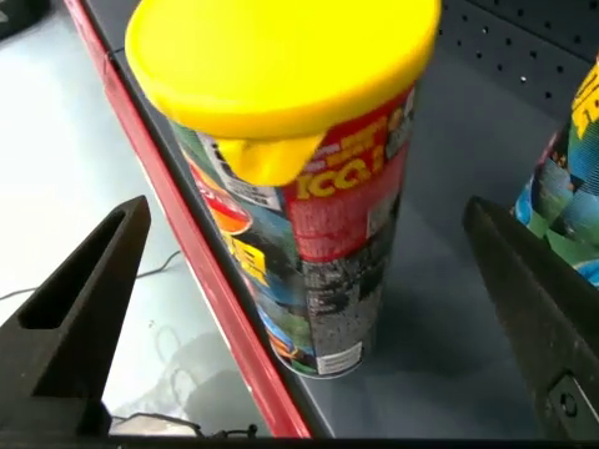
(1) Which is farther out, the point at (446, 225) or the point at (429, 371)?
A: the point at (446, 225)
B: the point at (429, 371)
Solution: A
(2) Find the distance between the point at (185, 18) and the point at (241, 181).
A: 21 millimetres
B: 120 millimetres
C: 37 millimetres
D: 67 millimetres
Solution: C
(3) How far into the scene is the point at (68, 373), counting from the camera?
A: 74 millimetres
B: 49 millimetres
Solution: A
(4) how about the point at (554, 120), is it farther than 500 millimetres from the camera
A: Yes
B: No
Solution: B
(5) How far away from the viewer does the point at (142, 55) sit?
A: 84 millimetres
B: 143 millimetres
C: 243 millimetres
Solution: A
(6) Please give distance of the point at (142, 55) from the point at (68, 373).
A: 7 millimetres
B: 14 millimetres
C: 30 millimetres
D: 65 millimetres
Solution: D
